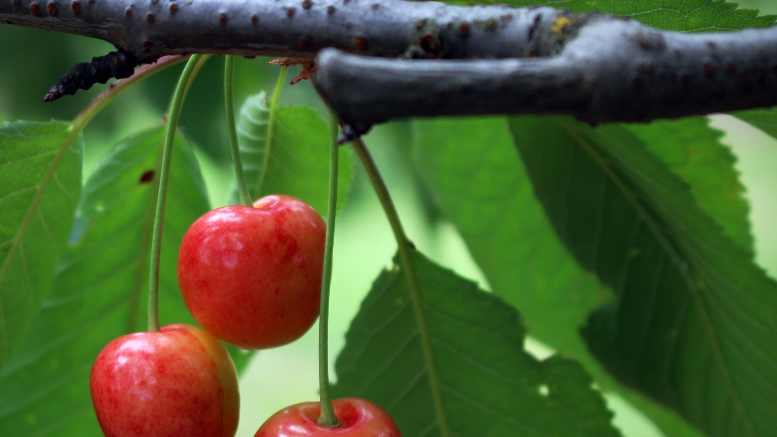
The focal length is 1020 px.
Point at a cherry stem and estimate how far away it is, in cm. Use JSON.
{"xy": [327, 273], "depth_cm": 13.1}
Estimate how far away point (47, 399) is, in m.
0.188
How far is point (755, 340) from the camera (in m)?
0.172
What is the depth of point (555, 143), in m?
0.181
